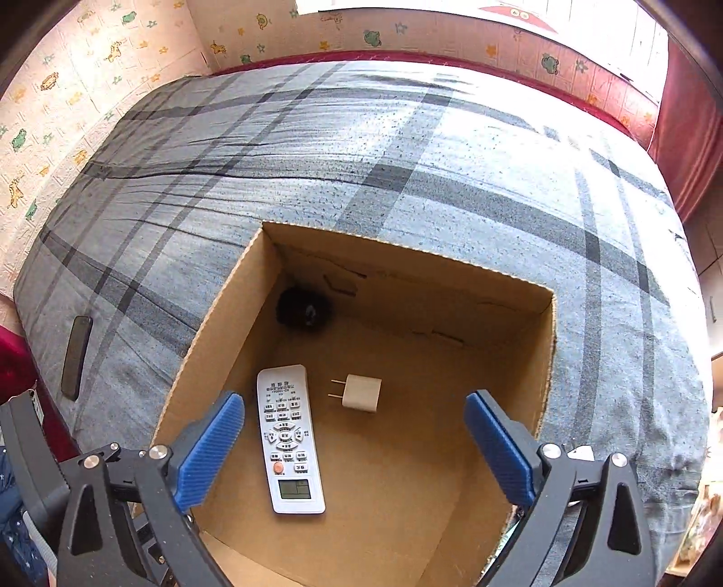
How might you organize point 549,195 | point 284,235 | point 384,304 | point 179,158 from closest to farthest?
1. point 284,235
2. point 384,304
3. point 549,195
4. point 179,158

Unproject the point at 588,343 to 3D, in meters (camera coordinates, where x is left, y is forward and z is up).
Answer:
(-0.258, 0.230, -0.033)

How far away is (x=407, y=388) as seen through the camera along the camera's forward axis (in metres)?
0.24

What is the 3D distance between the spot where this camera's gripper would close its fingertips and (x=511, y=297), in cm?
11.5

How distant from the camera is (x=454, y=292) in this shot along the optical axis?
7.25 inches

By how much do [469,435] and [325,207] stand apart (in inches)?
12.24

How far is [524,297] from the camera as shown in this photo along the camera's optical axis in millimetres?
156

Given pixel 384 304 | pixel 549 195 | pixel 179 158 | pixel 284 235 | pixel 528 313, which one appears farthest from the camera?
pixel 179 158

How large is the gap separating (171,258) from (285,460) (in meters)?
0.34

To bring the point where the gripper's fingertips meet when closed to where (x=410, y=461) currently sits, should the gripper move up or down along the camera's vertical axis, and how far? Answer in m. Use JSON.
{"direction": "down", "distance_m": 0.091}

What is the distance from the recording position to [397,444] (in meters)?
0.22

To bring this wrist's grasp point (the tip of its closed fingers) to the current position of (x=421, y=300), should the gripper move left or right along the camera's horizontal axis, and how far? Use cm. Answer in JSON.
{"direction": "right", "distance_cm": 4.9}

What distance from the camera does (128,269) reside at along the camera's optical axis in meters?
0.35

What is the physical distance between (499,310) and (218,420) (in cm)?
18.2

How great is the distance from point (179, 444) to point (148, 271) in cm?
40.1

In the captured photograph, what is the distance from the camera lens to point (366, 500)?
20.3 centimetres

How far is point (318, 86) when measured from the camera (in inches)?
20.22

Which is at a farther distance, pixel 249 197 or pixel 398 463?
pixel 249 197

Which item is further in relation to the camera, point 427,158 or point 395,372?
point 427,158

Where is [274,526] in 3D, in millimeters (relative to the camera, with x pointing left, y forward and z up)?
(77, 197, -200)

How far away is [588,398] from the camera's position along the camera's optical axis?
207 millimetres

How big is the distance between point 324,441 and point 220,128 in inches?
27.31

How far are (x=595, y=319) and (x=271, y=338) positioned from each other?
1.198 ft

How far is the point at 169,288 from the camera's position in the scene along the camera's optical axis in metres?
0.33

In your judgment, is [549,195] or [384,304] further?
[549,195]

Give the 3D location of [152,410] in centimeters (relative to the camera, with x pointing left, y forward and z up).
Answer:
(24.3, 25.3, -11.6)

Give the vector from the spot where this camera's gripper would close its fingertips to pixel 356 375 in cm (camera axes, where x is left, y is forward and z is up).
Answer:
(0.1, 10.1, -1.5)
